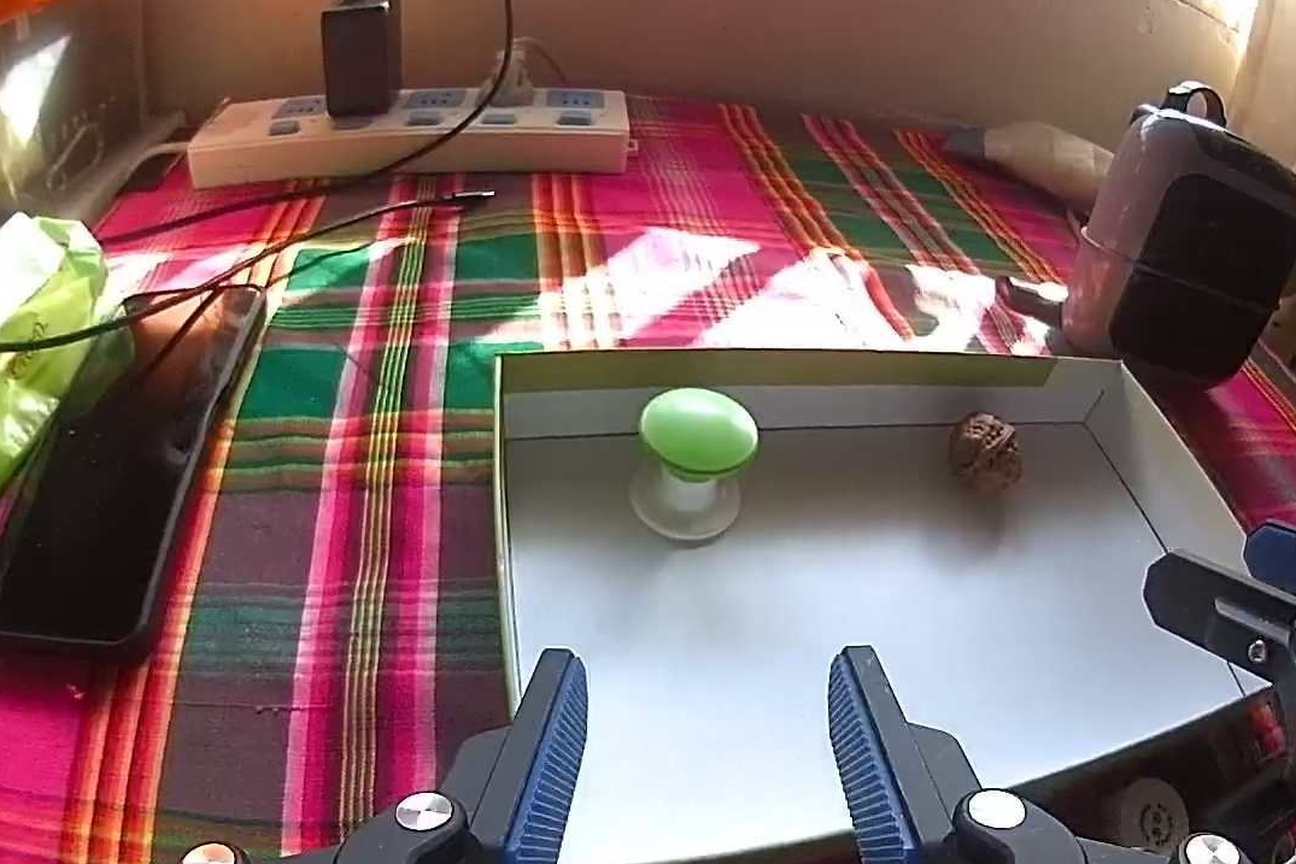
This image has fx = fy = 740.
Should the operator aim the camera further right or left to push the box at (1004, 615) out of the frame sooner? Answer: Left
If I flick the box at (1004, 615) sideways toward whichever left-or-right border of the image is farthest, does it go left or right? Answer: Left
